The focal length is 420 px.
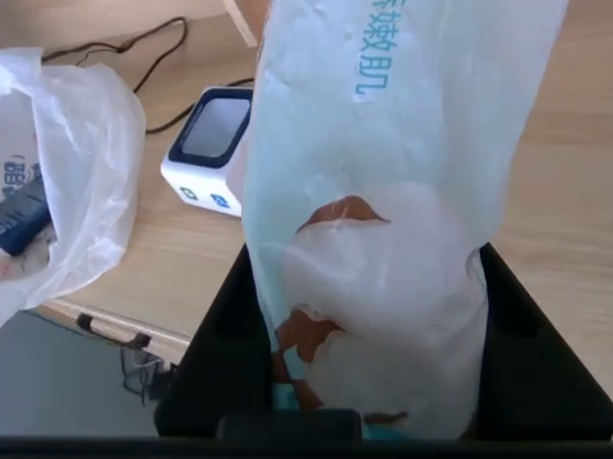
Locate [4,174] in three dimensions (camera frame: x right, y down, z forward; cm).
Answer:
(-40.2, -7.4, 58.2)

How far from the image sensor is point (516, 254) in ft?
0.938

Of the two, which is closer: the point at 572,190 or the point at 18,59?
the point at 572,190

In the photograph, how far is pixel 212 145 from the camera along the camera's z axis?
391 mm

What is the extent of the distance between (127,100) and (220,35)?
10.24 inches

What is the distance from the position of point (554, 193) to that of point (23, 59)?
0.507 metres

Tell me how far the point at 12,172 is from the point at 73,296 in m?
0.244

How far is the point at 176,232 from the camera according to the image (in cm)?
44.1

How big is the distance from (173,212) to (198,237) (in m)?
0.061

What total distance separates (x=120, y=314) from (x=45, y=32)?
0.798 m

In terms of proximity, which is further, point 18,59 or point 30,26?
point 30,26

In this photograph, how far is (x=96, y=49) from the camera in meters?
0.849

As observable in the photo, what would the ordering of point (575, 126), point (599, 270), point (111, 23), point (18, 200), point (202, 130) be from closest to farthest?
1. point (599, 270)
2. point (575, 126)
3. point (202, 130)
4. point (18, 200)
5. point (111, 23)

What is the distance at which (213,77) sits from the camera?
599mm

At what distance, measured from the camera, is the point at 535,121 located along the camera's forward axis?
0.339 meters

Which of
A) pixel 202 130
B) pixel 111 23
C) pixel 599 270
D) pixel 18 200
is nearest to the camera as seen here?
pixel 599 270

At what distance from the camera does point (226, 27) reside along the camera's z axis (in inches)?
26.50

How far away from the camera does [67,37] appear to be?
0.897 m

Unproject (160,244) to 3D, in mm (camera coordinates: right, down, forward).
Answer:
(-150, 16, 443)

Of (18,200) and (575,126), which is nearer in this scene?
(575,126)

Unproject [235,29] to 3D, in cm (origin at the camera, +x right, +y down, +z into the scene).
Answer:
(-10.8, -30.8, 65.4)

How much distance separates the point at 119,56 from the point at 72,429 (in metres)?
1.450

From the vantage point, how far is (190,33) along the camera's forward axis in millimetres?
712
